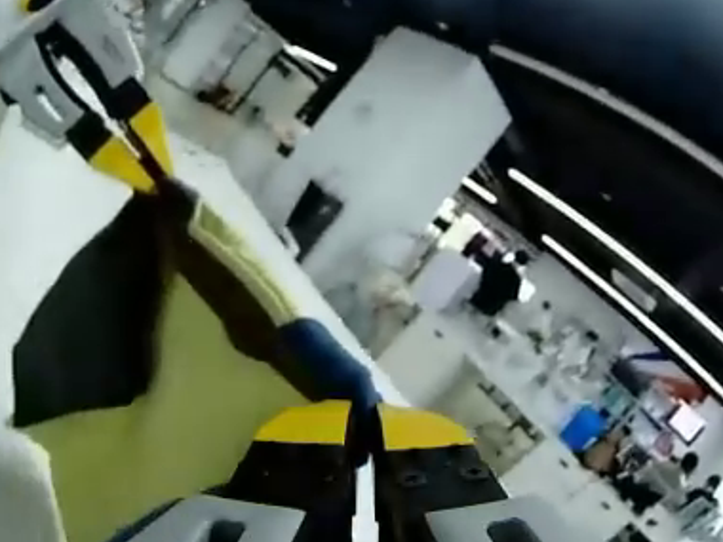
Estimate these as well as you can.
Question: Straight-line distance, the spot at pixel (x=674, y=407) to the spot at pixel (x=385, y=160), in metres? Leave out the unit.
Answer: 4.45

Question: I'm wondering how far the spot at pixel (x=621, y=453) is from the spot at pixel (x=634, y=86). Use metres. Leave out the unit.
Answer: 2.37

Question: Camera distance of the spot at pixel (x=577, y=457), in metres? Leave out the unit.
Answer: 2.00

